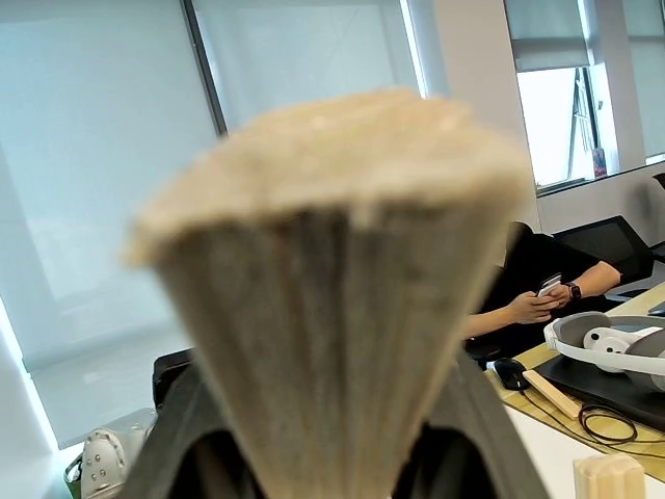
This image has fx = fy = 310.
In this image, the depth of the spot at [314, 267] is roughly 4.9 centimetres.
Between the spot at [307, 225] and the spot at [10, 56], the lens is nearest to the spot at [307, 225].
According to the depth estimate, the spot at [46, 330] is 125.6 centimetres from the camera.
